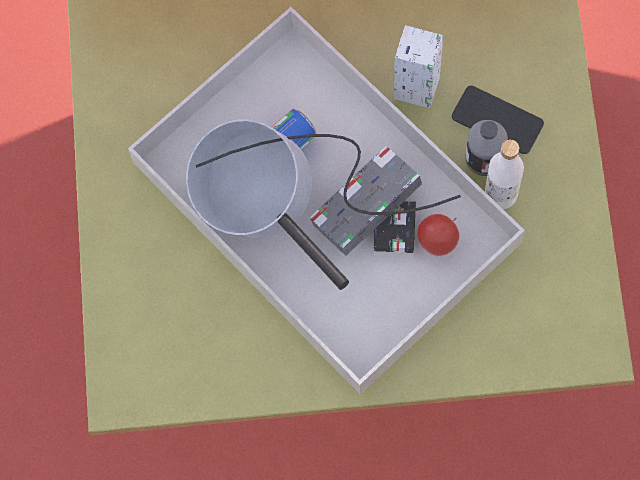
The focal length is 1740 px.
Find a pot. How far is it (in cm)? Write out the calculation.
Position in the image: (254, 186)
Edges: (260, 237), (302, 152)
Size in pixels = sqrt((302 - 260)**2 + (237 - 152)**2) = 95 px
Real size ~ 16.7 cm
Distance = focal length * real size / size in pixels = 1740 * 16.7 / 95 = 305.9 cm
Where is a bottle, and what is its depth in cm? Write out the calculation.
Position in the image: (484, 145)
Edges: (468, 138), (496, 153)
Size in pixels = sqrt((496 - 468)**2 + (153 - 138)**2) = 32 px
Real size ~ 5.6 cm
Distance = focal length * real size / size in pixels = 1740 * 5.6 / 32 = 304.5 cm
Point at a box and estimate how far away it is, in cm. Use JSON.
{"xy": [397, 231], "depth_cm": 310.0}
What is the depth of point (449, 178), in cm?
315.4
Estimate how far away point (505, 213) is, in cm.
305.4
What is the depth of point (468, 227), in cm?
312.4
